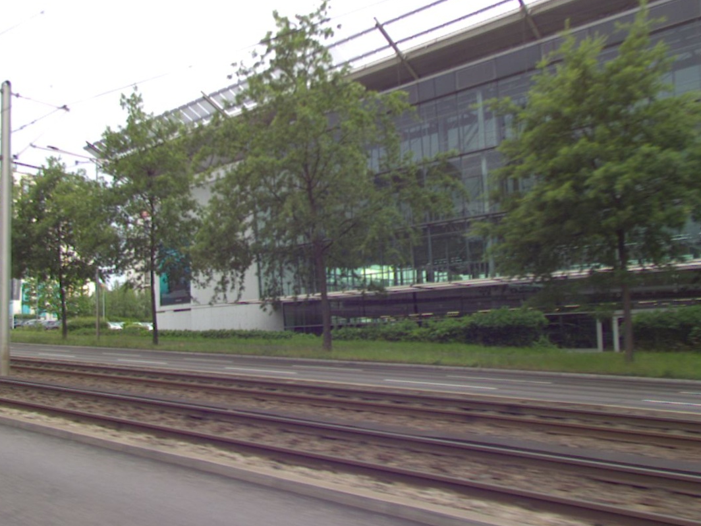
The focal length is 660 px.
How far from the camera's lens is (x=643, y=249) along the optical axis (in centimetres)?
2406

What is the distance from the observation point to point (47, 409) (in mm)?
10771

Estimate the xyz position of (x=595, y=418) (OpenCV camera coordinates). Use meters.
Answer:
(3.53, 2.21, 9.80)

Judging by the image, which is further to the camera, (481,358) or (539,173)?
(481,358)

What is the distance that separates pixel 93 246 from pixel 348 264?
13313 millimetres

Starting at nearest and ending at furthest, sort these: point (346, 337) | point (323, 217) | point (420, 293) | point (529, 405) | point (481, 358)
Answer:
1. point (529, 405)
2. point (481, 358)
3. point (323, 217)
4. point (346, 337)
5. point (420, 293)

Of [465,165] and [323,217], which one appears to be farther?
[465,165]

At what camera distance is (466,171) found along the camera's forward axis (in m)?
41.3

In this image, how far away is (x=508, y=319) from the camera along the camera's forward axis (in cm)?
2965

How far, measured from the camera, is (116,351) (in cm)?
3518

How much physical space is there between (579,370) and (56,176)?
34724 millimetres

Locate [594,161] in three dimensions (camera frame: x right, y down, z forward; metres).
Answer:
(7.02, -2.83, 20.10)

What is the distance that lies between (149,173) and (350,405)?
31088 millimetres

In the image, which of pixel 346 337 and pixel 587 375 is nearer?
pixel 587 375

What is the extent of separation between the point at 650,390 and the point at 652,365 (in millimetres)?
5045

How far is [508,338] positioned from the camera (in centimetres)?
2985

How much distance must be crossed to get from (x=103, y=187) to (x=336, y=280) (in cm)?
1551

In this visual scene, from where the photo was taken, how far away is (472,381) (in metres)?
18.1

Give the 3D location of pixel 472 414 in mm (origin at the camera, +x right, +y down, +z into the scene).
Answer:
(1955, 2378, 10745)

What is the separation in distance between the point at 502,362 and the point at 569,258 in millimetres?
4574

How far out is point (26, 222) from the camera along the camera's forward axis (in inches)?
1648

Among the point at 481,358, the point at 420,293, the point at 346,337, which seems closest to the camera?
the point at 481,358

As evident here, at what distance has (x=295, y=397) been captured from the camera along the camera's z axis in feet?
41.9
